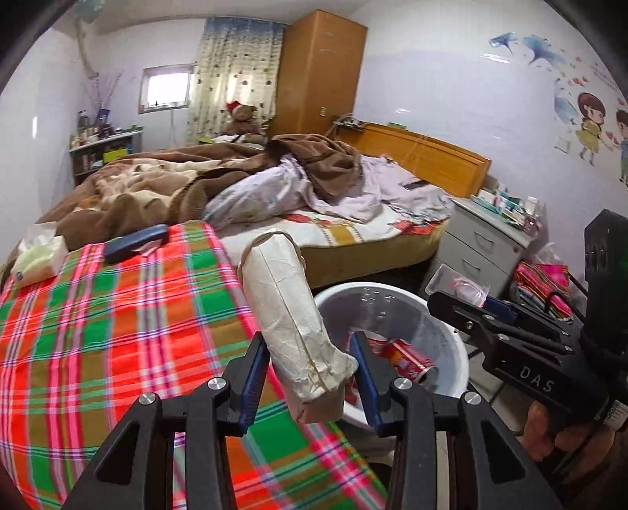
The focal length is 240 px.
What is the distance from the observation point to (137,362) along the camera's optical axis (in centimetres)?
20.8

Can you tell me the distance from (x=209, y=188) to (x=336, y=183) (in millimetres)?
563

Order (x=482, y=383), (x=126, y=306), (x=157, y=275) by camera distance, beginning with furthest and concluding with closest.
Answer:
(x=482, y=383), (x=157, y=275), (x=126, y=306)

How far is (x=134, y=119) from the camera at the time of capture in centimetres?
155.8

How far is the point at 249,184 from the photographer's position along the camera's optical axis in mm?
700

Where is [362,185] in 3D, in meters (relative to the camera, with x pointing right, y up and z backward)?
(0.244, 0.426, -1.077)

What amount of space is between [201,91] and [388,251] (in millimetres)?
2389

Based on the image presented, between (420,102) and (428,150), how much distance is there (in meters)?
0.435

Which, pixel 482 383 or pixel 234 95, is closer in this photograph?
pixel 482 383

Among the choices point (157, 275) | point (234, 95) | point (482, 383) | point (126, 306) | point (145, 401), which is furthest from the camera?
point (234, 95)

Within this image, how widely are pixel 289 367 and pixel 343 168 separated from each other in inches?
43.36

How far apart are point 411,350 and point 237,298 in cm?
25.6

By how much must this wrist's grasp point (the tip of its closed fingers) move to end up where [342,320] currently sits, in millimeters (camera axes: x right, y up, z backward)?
(51, -38, -251)

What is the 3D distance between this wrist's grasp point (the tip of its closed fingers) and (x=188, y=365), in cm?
17.5

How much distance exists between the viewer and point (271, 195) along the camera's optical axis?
74.8cm

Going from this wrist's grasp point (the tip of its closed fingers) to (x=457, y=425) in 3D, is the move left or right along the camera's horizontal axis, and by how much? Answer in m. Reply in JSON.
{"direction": "right", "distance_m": 0.049}

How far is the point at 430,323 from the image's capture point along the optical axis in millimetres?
349

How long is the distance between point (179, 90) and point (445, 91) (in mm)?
2452

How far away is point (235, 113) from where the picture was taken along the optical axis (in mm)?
2021

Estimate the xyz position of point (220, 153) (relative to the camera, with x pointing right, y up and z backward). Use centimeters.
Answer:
(-55.3, 74.6, -127.1)

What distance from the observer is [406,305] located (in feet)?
1.229

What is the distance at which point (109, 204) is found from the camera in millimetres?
507

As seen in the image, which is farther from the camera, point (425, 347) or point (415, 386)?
point (425, 347)

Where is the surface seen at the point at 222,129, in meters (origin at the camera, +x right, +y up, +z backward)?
(-0.936, 1.544, -2.098)

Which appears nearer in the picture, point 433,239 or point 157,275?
point 157,275

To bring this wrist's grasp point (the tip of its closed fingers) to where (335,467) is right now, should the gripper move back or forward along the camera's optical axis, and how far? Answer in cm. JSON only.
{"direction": "forward", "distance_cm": 3.3}

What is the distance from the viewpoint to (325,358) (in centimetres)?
8.8
